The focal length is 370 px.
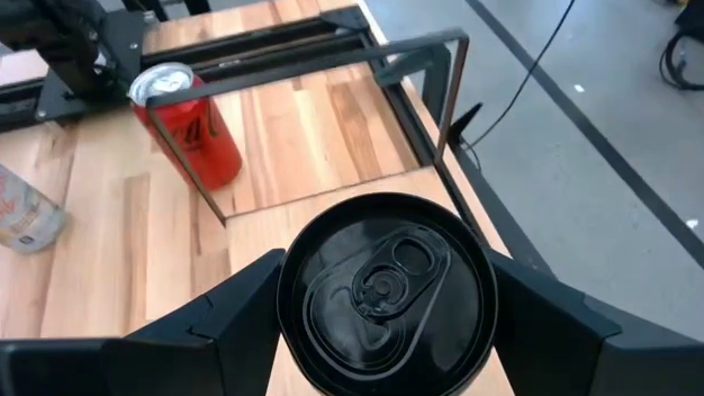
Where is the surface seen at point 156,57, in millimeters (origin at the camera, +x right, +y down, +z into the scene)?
(-275, -197, 513)

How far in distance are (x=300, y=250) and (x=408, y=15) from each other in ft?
7.393

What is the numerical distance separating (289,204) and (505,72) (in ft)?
5.673

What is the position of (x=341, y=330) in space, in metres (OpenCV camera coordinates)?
(-0.003, 0.032, 0.088)

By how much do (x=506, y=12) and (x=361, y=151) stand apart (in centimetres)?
206.8

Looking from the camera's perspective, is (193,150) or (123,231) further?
(123,231)

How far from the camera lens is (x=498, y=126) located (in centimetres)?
154.9

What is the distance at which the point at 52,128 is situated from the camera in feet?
1.542

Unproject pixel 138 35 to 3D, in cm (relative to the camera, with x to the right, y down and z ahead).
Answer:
(-31.3, -23.8, 53.3)

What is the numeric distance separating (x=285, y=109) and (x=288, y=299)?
0.406 meters

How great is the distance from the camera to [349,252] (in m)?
0.095

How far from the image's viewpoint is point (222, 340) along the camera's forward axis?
63mm

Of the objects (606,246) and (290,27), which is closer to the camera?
(290,27)

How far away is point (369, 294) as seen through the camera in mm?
90

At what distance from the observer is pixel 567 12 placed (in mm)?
1966

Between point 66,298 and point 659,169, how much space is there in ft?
5.896

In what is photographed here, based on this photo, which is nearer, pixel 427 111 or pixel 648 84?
pixel 427 111

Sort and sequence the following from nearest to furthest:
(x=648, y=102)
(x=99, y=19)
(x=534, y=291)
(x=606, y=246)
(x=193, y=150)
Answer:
1. (x=534, y=291)
2. (x=193, y=150)
3. (x=99, y=19)
4. (x=606, y=246)
5. (x=648, y=102)

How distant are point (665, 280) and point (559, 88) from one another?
924 millimetres

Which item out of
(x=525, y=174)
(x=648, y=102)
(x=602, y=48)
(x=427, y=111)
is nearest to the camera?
(x=427, y=111)

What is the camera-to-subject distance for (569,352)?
0.066 metres

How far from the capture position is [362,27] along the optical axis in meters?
0.519

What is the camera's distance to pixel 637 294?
1124 mm
